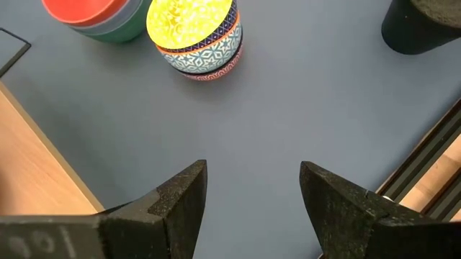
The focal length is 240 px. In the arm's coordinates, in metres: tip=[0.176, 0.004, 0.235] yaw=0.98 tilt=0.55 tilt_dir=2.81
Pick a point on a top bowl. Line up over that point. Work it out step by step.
Top bowl: pixel (183, 20)
Spot straight below the gripper: (267, 171)
Error right in the picture ≈ -0.094 m
Error up in the picture ≈ 0.180 m
Picture right, in the arm's axes = (cos(yaw), sin(yaw)) = (cos(0.98), sin(0.98)) = (0.557, 0.830)
Picture up, in the arm's axes = (-sin(yaw), cos(yaw)) = (-0.830, 0.557)
Move = error right * picture right + error up * picture up = -0.094 * (0.557, 0.830) + 0.180 * (-0.830, 0.557) = (-0.202, 0.022) m
Goal = tip + move = (0.176, 0.004) + (-0.202, 0.022) = (-0.026, 0.026) m
Length of the move = sqrt((-0.202)^2 + 0.022^2) = 0.203 m
Lined up before the move (within 0.02 m)? 0.203 >= 0.02, so no
